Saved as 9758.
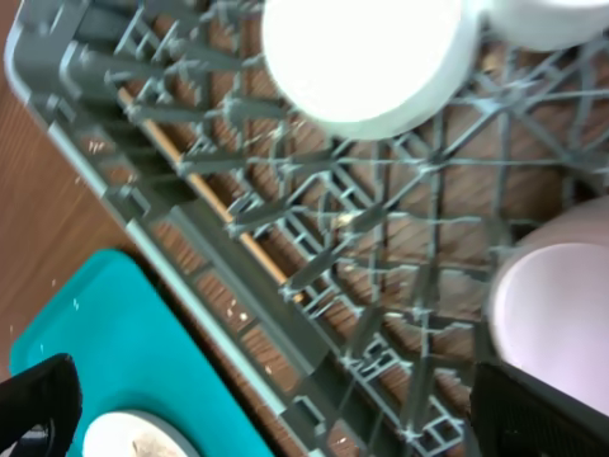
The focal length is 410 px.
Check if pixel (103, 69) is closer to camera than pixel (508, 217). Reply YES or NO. NO
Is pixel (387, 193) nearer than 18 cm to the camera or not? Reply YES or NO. NO
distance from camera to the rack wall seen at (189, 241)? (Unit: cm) Somewhere near 30.0 cm.
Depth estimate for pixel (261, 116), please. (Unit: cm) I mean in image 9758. Around 27.2 cm.
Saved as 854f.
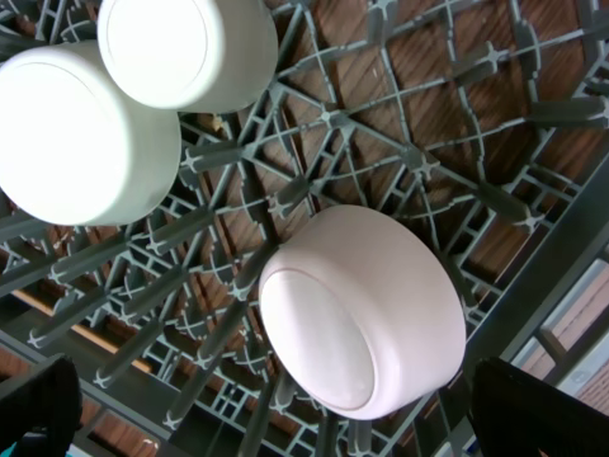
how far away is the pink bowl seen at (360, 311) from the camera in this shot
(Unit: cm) I'd estimate 18.6 cm.
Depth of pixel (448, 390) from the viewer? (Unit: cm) Around 28.5 cm.
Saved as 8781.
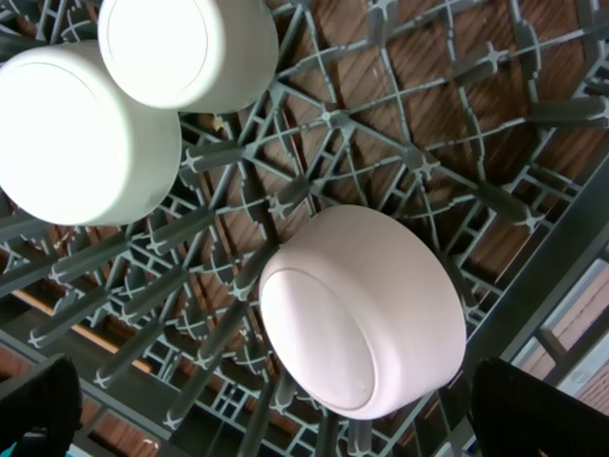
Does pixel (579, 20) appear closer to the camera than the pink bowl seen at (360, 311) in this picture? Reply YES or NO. NO
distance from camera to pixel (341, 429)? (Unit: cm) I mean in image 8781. 32.0 cm or so.
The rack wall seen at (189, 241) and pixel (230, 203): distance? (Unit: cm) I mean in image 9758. Just about 5.8 cm.
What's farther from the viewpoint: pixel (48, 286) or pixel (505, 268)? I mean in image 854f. The farther one is pixel (48, 286).
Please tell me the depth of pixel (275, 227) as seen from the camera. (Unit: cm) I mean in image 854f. The camera is 30.5 cm from pixel (275, 227).
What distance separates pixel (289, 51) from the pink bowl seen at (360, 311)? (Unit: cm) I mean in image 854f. 17.5 cm or so.
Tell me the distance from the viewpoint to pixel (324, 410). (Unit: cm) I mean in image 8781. About 32.4 cm from the camera.
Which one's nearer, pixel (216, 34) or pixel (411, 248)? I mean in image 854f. Pixel (216, 34), it seems.
